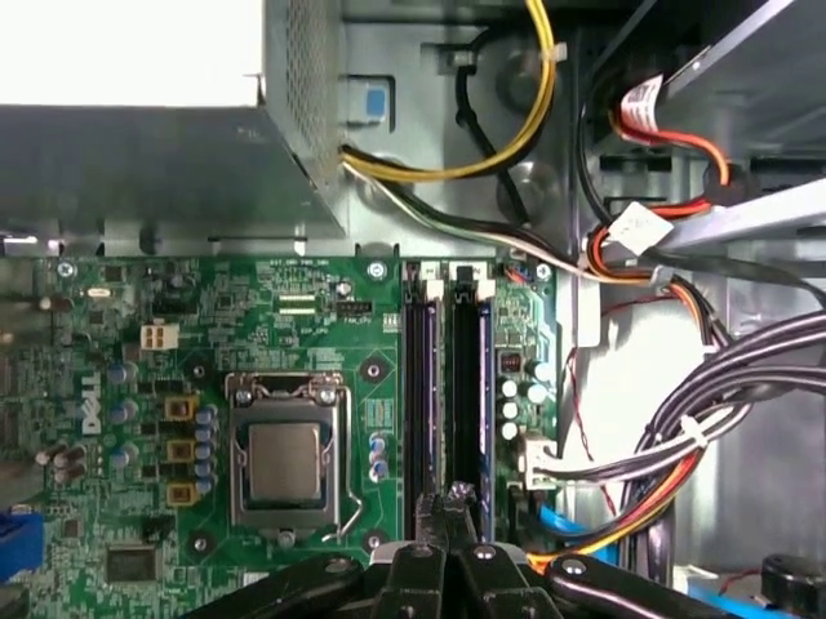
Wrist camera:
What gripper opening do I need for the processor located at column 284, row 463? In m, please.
Around 0.029 m
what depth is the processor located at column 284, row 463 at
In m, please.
Around 0.215 m
